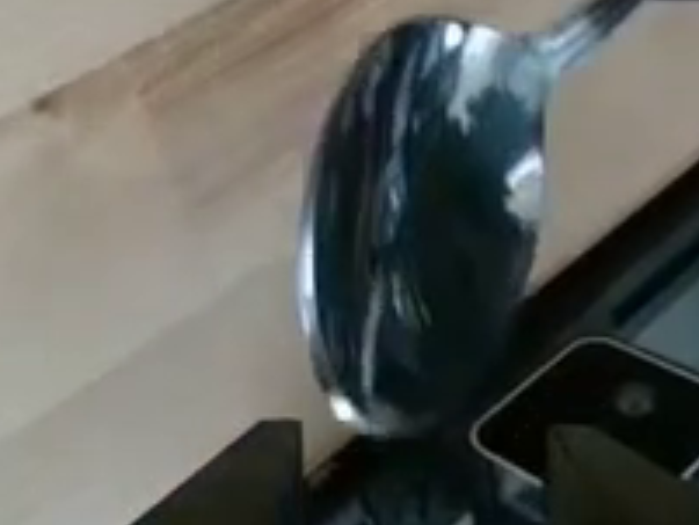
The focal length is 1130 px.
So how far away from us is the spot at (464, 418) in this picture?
Looks like 23.4 cm.
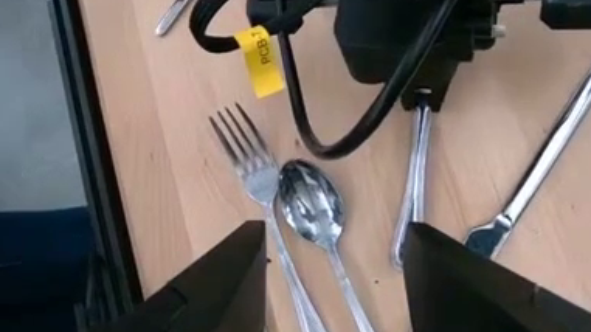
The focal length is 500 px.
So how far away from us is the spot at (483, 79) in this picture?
Looks like 32.1 cm.
